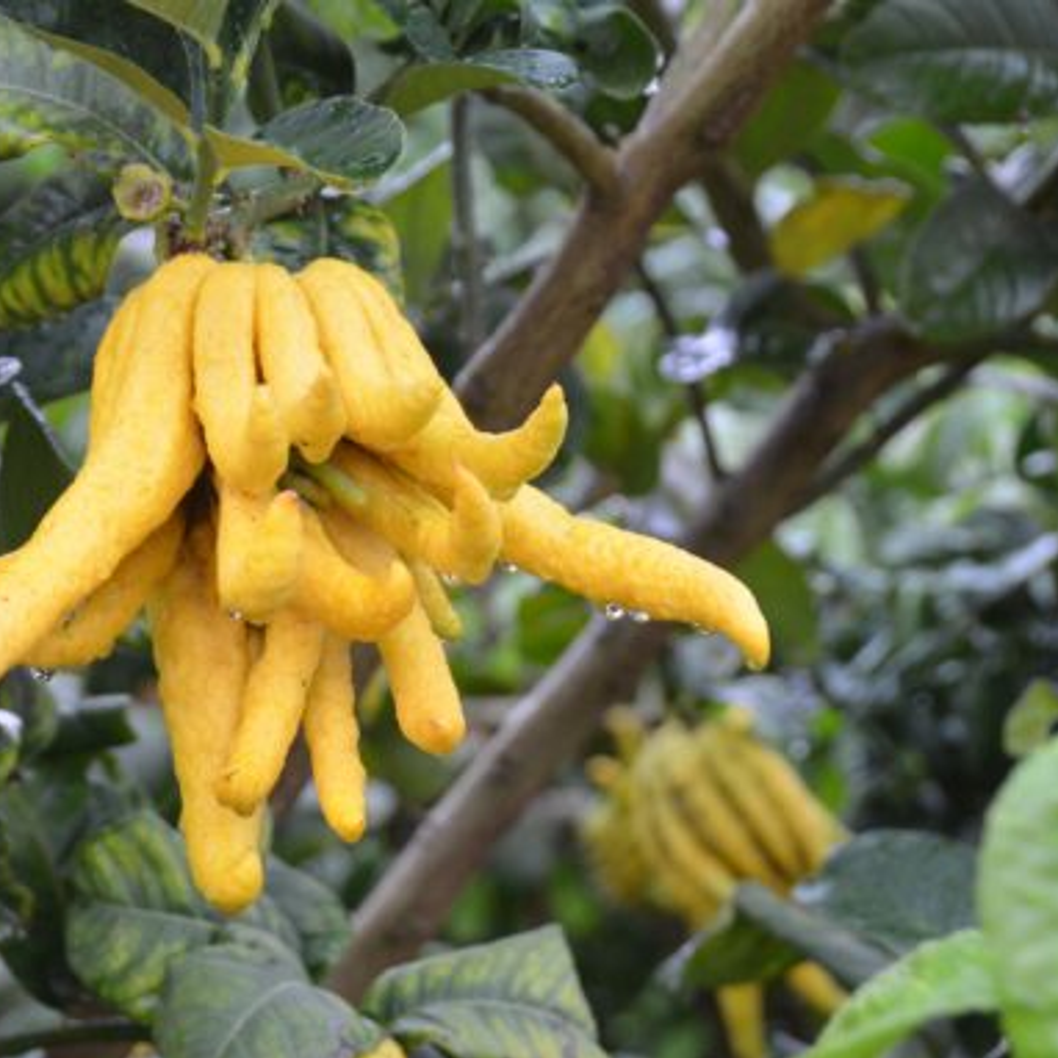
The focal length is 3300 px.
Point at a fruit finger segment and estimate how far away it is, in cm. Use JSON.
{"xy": [87, 505], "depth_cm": 58.8}
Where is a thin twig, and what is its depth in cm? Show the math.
Position in the image: (466, 225)
Endpoints: (458, 98), (472, 344)
Apparent size = sqrt((472 - 458)**2 + (344 - 98)**2) = 246 px
Real size ~ 6.7 cm
Distance = focal length * real size / apparent size = 3300 * 6.7 / 246 = 89.9 cm
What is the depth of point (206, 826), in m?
0.604
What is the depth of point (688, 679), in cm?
122.8
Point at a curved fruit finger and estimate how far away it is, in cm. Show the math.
Position in the image: (206, 727)
Endpoints: (189, 541), (228, 909)
Apparent size = sqrt((228 - 189)**2 + (909 - 541)**2) = 370 px
Real size ~ 6.9 cm
Distance = focal length * real size / apparent size = 3300 * 6.9 / 370 = 61.5 cm
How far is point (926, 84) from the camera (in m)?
0.907
